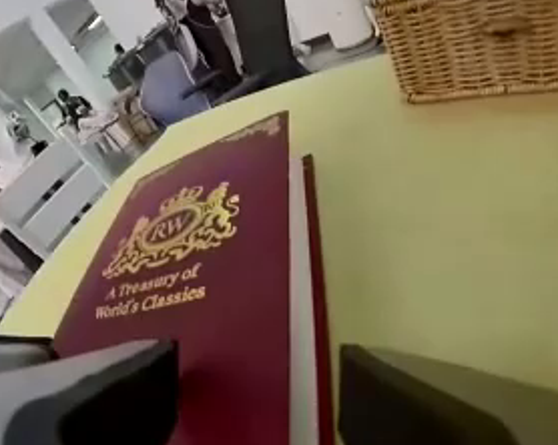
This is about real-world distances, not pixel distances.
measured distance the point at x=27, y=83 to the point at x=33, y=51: 523 millimetres.
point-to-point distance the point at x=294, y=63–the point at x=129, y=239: 1098 millimetres.
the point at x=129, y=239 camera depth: 169 millimetres.
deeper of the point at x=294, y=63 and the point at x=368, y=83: The point at x=294, y=63.
